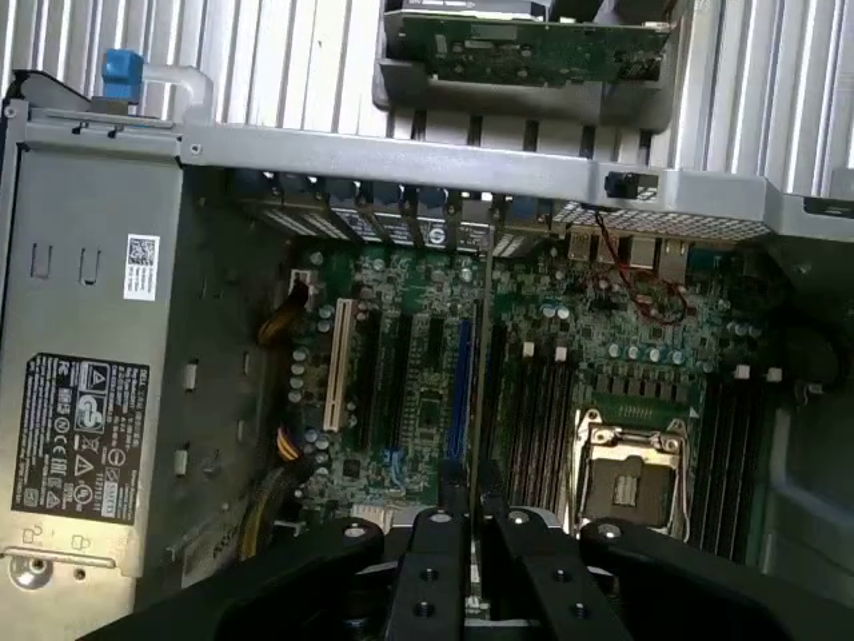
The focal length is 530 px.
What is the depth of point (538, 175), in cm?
19.7
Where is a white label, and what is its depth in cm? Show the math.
Pixel: (143, 247)
Edge pixels: (138, 299), (143, 235)
Size in pixels = √((143 − 138)² + (299 − 235)²) = 64 px
Physical size ≈ 2.5 cm
Depth = focal length × physical size / size in pixels = 530 × 2.5 / 64 = 20.7 cm
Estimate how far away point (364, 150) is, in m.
0.20
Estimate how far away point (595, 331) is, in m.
0.34
